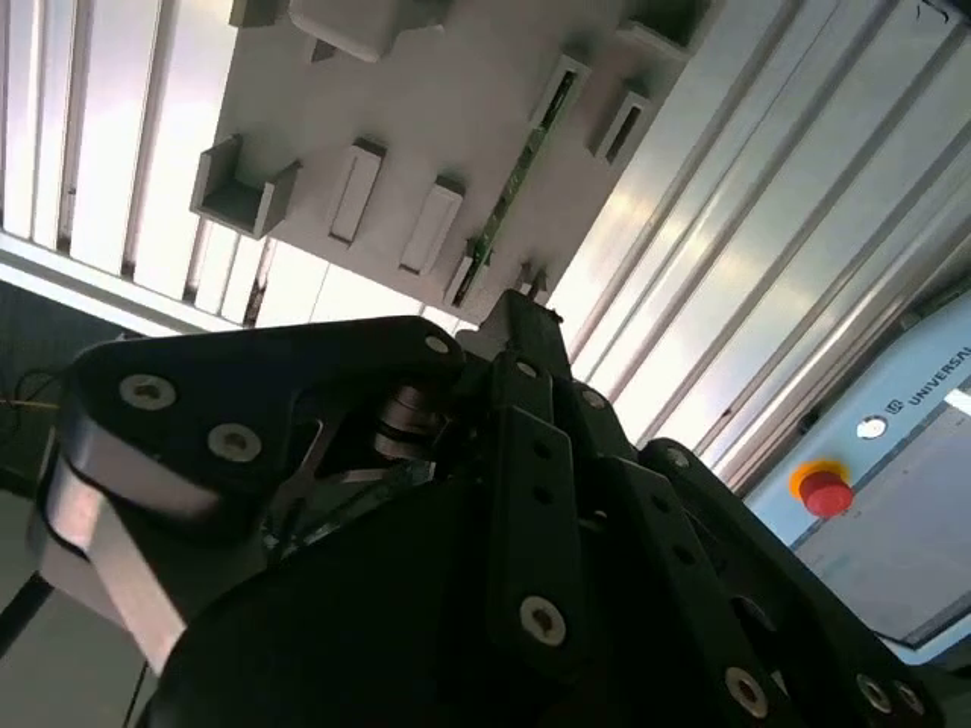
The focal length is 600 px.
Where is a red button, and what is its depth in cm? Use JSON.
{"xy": [827, 496], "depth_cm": 37.4}
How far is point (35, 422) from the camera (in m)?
1.482
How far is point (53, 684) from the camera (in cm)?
141.5
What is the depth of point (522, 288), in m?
0.336
